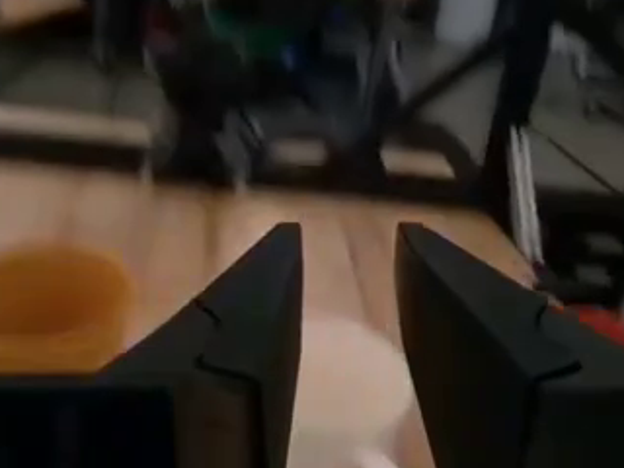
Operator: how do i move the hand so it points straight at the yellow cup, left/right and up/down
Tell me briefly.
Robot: I'd say 15.3 cm to the left and 13.7 cm down.
